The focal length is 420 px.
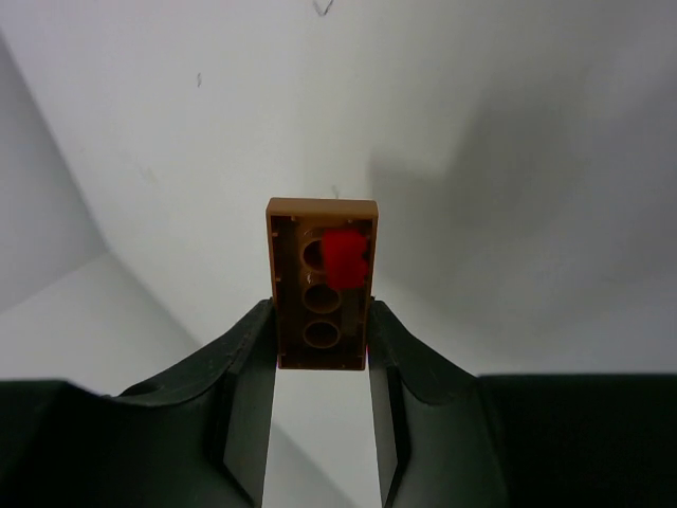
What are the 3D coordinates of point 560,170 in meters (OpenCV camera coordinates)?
(0.058, -0.022, 0.109)

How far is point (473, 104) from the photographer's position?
4.53 inches

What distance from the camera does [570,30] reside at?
0.297ft

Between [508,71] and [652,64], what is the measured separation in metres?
0.030

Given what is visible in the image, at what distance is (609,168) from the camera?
3.97 inches

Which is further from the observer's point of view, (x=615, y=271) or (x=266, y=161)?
(x=266, y=161)

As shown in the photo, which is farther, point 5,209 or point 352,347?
point 5,209

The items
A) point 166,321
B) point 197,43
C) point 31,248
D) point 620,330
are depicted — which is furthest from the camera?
point 166,321

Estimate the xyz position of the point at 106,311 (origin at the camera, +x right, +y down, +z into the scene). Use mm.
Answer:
(-410, 99, 714)

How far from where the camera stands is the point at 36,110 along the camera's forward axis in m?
0.486

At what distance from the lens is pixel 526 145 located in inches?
4.40

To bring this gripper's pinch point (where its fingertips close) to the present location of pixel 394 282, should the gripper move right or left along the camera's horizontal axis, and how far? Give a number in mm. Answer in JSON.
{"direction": "right", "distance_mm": 30}

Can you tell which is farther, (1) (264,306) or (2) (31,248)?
(2) (31,248)

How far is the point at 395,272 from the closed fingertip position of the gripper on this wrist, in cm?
4.7

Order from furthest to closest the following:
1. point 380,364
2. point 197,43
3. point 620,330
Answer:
point 197,43
point 620,330
point 380,364

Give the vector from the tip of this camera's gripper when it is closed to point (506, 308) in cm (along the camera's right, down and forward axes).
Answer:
(6.6, 0.1, 0.1)

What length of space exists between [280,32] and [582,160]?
0.110m

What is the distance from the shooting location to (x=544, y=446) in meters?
0.030

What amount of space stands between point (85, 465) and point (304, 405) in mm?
394

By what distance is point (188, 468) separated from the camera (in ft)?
0.203

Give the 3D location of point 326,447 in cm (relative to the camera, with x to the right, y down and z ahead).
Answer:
(-1.8, 20.9, 44.9)

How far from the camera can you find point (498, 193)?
12.6cm

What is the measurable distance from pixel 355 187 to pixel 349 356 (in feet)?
0.220

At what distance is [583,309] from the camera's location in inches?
5.07

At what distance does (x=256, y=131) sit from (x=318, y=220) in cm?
9.4

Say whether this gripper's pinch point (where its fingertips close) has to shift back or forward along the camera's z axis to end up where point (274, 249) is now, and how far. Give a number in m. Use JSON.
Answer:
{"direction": "back", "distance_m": 0.028}

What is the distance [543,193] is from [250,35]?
4.84 inches
